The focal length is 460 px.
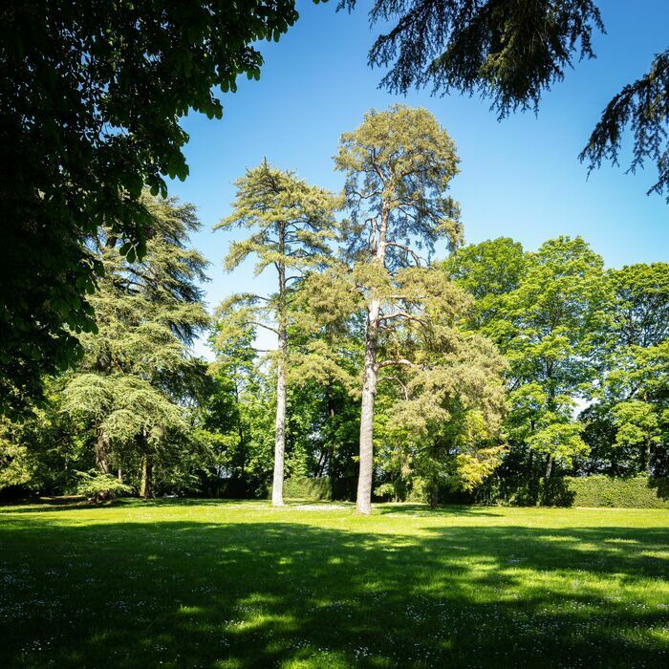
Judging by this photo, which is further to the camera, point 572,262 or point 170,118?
point 572,262

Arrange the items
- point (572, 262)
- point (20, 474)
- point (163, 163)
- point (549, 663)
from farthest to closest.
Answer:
point (572, 262) → point (20, 474) → point (163, 163) → point (549, 663)

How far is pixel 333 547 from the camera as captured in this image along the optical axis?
10.5 m

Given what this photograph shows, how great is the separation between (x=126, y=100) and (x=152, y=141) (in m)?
0.48

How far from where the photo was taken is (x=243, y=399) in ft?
128

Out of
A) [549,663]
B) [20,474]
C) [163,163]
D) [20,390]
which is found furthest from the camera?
[20,474]

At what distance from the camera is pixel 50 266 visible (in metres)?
4.81

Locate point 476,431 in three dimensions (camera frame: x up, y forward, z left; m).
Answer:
(-4.86, 23.22, -7.10)

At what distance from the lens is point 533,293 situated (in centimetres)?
3322

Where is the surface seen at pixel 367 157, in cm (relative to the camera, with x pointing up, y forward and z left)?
(843, 2205, -157)

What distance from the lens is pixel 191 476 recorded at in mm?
26469

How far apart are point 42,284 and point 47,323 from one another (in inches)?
45.0

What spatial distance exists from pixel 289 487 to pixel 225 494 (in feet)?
18.8

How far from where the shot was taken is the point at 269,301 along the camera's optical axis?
25.0m

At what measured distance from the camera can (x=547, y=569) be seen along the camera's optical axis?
7.89 meters

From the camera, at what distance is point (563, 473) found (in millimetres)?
35469

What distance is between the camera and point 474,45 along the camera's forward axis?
5.84 m

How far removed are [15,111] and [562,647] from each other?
7452 millimetres

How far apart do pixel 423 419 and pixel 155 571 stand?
42.2 feet

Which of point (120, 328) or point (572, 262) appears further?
point (572, 262)

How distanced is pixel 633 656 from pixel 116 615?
521 centimetres

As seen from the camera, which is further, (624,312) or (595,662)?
(624,312)

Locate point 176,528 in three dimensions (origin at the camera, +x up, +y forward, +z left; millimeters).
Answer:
(-5968, 14305, 4877)
